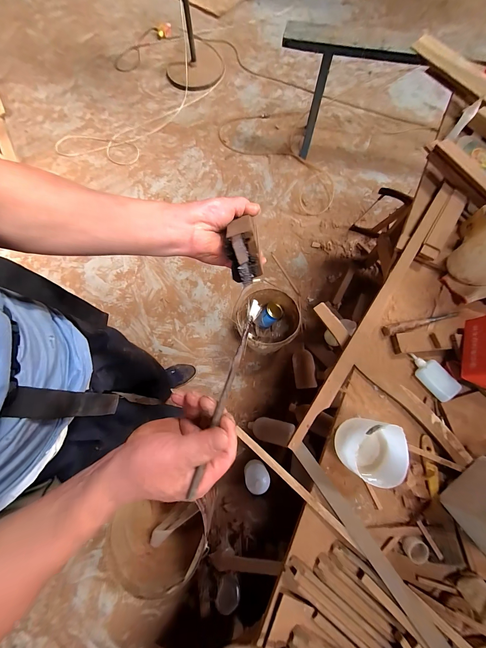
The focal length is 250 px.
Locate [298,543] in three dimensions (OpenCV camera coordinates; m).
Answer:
(0.094, 0.372, 0.422)

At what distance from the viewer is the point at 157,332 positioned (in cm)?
127.5

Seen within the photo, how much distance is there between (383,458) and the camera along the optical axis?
1.414ft

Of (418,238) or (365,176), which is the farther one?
(365,176)

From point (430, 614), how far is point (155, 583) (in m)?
0.704

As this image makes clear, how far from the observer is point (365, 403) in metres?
0.488

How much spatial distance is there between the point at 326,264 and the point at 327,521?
118.3cm

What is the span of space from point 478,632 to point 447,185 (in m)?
0.840

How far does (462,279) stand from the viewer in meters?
0.531

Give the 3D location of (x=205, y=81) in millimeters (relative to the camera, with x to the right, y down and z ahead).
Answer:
(-256, -1672, 1714)

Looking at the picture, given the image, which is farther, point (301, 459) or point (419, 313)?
point (419, 313)

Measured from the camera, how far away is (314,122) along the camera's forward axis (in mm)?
1501

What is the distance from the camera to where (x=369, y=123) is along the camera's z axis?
5.320ft

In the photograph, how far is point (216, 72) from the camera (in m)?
1.685

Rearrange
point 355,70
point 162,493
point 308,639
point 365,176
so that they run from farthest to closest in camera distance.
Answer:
point 355,70 > point 365,176 > point 308,639 > point 162,493

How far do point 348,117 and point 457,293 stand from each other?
1.768 metres

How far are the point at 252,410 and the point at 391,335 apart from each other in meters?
0.794

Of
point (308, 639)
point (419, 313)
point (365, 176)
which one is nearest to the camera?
point (308, 639)

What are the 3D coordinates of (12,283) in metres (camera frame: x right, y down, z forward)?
(-0.259, -0.045, 0.280)

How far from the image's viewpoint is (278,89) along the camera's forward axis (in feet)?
5.536

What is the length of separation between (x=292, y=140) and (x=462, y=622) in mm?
2058

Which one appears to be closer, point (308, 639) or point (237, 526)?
point (308, 639)

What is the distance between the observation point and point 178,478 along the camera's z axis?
21.2cm
